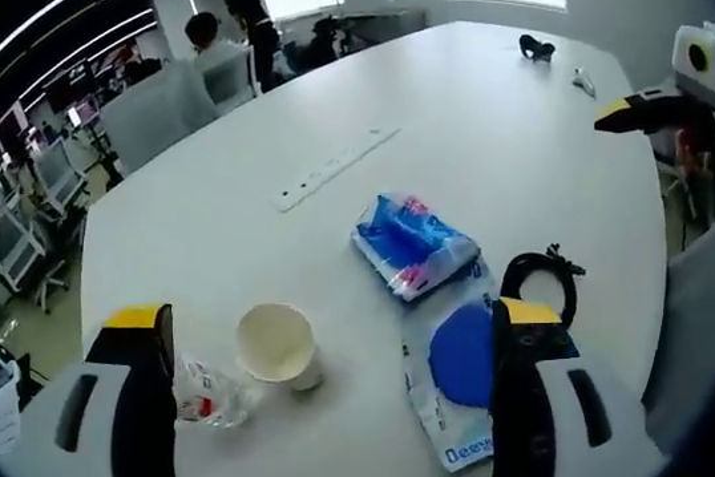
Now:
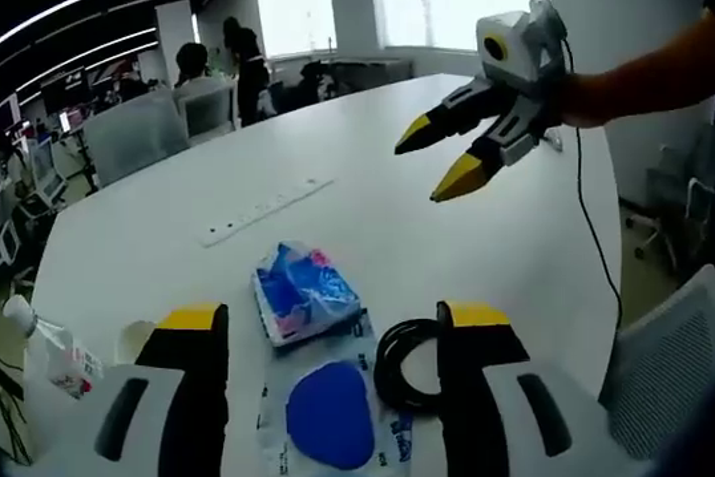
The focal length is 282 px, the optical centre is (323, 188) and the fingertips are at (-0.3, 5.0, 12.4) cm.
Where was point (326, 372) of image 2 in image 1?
[457, 317]
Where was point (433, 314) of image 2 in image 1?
[543, 251]
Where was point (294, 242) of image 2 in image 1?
[390, 192]
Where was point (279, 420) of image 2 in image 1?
[426, 376]
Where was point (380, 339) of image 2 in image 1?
[504, 274]
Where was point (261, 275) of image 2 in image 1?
[362, 231]
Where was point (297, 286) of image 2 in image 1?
[417, 234]
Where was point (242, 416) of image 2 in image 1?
[383, 382]
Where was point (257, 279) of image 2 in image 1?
[358, 236]
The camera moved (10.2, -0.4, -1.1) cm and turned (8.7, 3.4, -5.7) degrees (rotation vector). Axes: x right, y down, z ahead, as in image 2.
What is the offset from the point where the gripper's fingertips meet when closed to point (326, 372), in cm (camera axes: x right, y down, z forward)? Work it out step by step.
Match in image 1: (457, 317)
Lens distortion: too large to triangulate
Depth by eye ~ 22.8 cm
Right of the camera ~ 0.3 cm
Down from the camera ~ 17.6 cm
Offset = (right, down, depth) - fingertips = (0.3, 17.6, 22.8) - (-0.3, 5.0, 12.4) = (0.6, 12.6, 10.4) cm
Between the fingers? no
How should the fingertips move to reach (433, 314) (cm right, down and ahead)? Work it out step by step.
Match in image 1: (543, 251)
Lens distortion: too large to triangulate
Depth by eye ~ 27.8 cm
Right of the camera ~ 12.5 cm
Down from the camera ~ 14.2 cm
Offset = (right, down, depth) - fingertips = (12.5, 14.2, 27.8) - (-0.3, 5.0, 12.4) = (12.8, 9.2, 15.4) cm
Between the fingers? no
